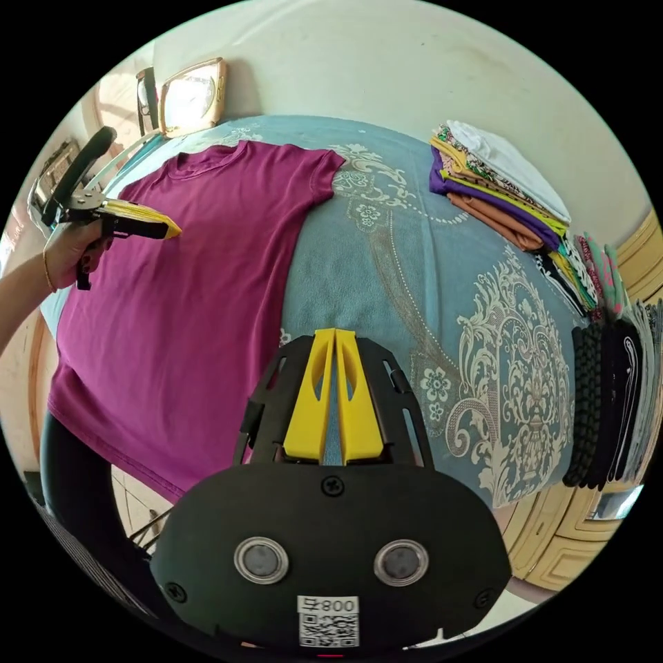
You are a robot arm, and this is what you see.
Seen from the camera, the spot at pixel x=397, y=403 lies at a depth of 7 cm.
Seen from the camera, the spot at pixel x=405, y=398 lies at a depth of 8 cm.
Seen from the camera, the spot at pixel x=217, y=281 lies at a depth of 18 cm.
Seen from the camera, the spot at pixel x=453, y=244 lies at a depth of 23 cm.
